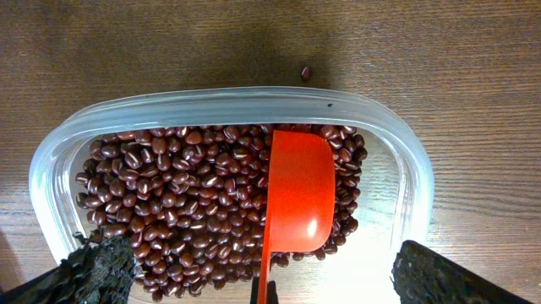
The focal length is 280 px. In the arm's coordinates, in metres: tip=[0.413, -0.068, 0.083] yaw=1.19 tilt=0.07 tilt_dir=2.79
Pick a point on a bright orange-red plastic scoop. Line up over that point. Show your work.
Bright orange-red plastic scoop: pixel (301, 170)
Going straight down, the gripper lands at: (268, 221)
Offset right in the image ≈ 0.014 m
Offset up in the image ≈ 0.019 m
Image right, in the arm's axes = (cos(yaw), sin(yaw)) = (cos(1.19), sin(1.19)) = (0.372, 0.928)
Image up, in the arm's axes = (-sin(yaw), cos(yaw)) = (-0.928, 0.372)
Move = offset right × image right + offset up × image up = 0.014 × (0.372, 0.928) + 0.019 × (-0.928, 0.372) = (-0.012, 0.020) m
Goal = tip + move = (0.413, -0.068) + (-0.012, 0.020) = (0.401, -0.048) m
Length of the move = √((-0.012)² + 0.020²) = 0.023 m
Lined up before the move (within 0.02 m)? 0.023 ≥ 0.02, so no
